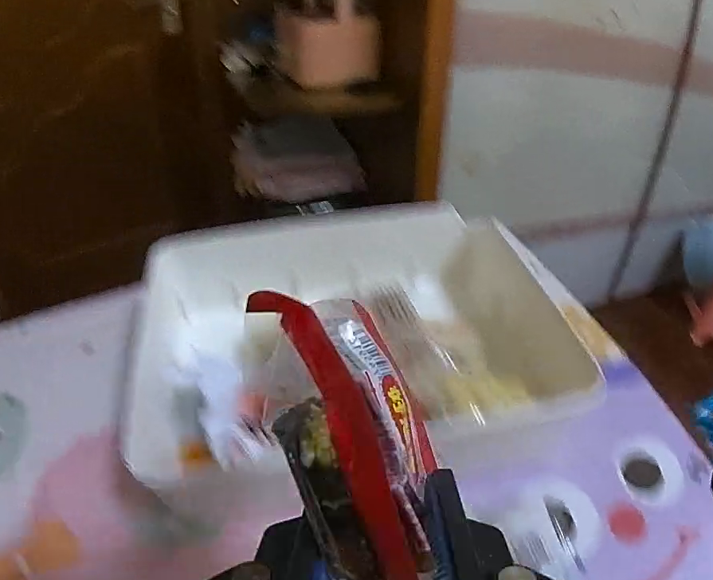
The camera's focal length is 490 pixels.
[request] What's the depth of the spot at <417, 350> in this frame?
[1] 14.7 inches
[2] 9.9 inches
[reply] [1] 14.7 inches
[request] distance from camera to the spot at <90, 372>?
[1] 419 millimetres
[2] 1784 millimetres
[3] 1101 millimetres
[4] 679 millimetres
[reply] [1] 419 millimetres
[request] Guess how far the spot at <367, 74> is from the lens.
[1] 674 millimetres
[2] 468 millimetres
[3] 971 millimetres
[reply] [3] 971 millimetres
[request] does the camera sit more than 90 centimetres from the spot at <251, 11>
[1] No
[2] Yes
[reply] [2] Yes
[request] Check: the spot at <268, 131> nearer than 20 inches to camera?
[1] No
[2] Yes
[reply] [1] No
